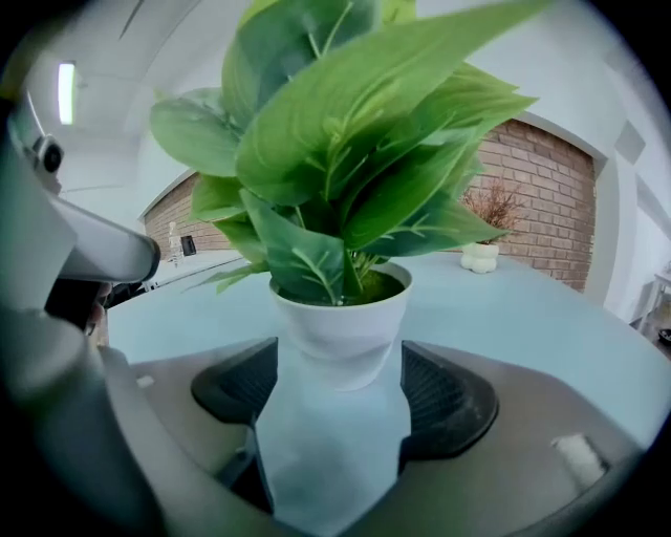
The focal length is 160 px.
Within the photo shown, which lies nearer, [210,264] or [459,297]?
[459,297]

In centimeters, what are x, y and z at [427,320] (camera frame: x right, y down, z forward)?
(12.7, 7.7, 20.1)

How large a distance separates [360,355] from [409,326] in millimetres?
128

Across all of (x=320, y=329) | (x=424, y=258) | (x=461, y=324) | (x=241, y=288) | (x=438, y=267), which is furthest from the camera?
(x=424, y=258)

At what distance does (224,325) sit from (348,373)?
0.681ft

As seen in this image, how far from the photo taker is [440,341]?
158 millimetres

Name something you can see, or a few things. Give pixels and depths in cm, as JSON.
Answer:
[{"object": "small white pot", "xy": [341, 330], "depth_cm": 8.3}]

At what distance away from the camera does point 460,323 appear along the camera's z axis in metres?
0.18

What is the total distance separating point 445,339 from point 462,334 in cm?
2.9

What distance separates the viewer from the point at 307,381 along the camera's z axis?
0.417 feet

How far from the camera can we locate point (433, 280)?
1.084ft

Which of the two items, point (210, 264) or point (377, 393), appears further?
point (210, 264)

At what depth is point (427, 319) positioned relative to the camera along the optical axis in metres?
0.20

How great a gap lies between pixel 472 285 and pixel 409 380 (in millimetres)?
334

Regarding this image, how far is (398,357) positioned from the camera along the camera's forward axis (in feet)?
0.48

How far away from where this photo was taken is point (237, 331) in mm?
193

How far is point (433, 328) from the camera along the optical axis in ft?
0.59

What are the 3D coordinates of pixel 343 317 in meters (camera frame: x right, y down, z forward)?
(0.003, 0.026, 0.079)
